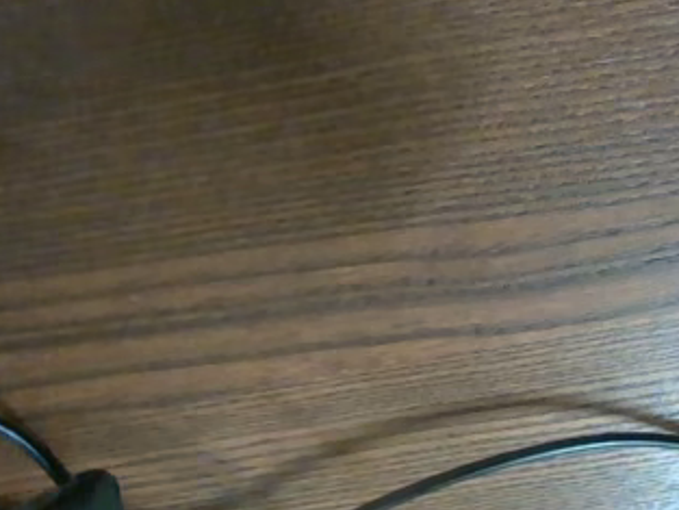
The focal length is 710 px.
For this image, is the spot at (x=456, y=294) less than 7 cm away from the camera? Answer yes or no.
no

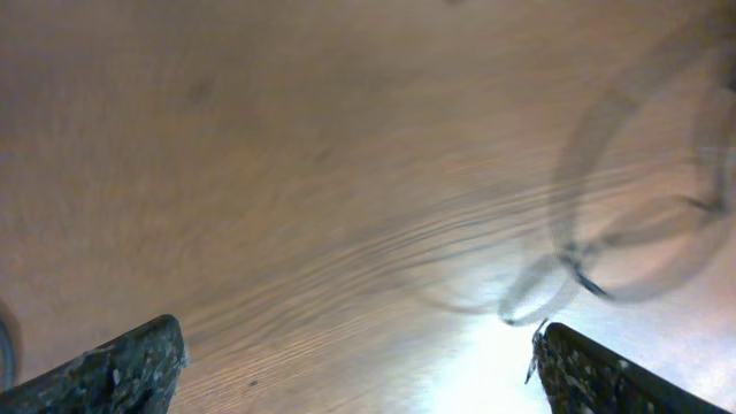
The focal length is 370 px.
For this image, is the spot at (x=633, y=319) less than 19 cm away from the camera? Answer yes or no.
no

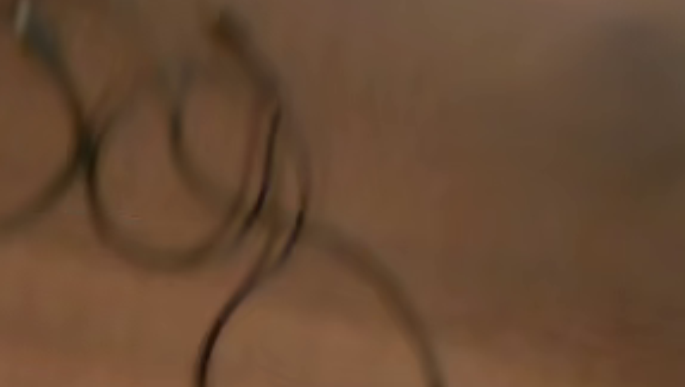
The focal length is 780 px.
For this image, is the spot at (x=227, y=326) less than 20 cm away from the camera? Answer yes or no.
no

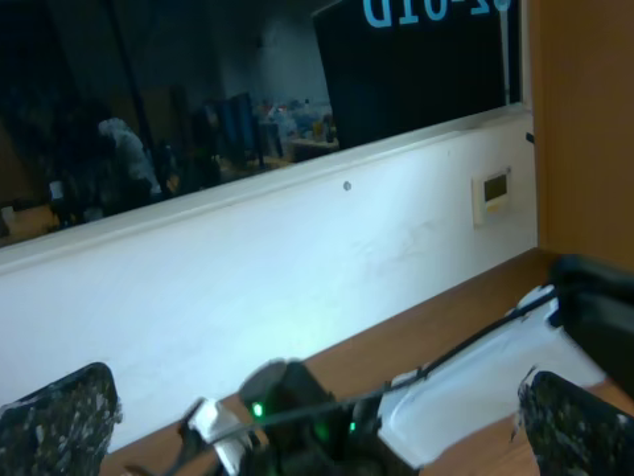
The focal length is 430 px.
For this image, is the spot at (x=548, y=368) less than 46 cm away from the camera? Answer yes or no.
yes

